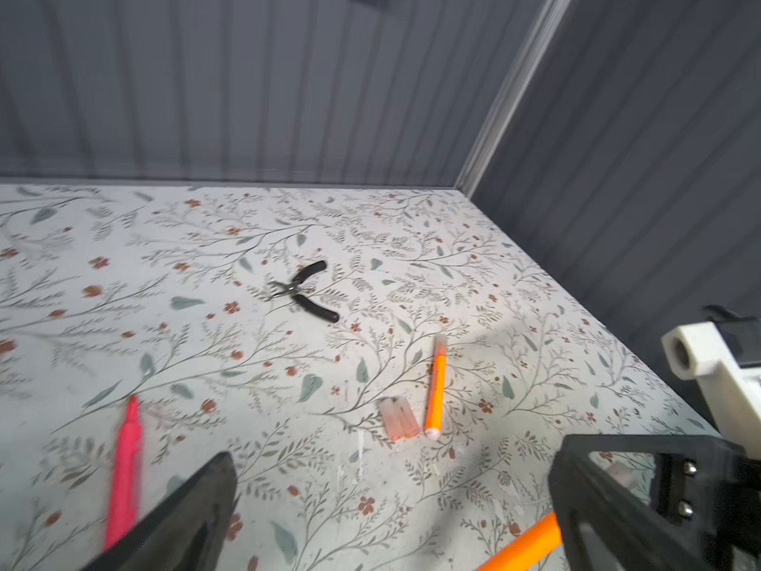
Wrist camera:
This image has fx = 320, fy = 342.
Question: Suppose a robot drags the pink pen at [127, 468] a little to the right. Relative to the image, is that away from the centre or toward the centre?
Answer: Toward the centre

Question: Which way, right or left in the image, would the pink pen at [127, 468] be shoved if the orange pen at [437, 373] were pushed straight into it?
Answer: Left

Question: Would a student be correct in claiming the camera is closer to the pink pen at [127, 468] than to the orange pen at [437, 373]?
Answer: Yes

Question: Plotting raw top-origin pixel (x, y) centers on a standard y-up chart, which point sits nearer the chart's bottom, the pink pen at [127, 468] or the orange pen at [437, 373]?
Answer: The orange pen

